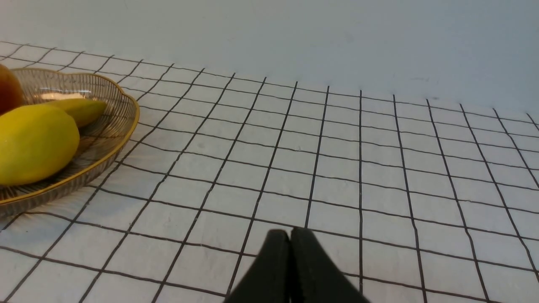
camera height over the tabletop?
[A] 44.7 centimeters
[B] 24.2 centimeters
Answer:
[B]
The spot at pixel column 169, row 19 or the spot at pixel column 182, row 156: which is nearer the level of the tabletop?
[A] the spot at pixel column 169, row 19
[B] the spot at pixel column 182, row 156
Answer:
[B]
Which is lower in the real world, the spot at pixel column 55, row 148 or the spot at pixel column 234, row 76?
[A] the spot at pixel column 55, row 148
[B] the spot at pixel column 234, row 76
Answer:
[B]
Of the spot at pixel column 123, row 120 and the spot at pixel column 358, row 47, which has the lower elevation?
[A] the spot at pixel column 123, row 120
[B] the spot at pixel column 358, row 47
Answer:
[A]
